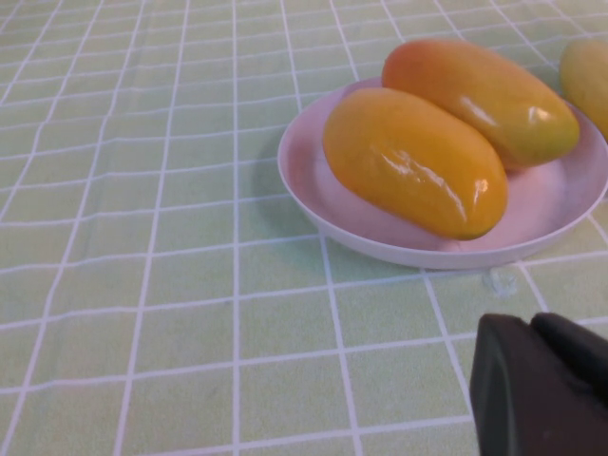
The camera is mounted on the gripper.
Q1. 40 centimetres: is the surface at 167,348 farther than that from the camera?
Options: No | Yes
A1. No

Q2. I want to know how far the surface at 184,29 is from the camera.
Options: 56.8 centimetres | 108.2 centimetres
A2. 56.8 centimetres

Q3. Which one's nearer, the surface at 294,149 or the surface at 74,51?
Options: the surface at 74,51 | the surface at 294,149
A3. the surface at 294,149

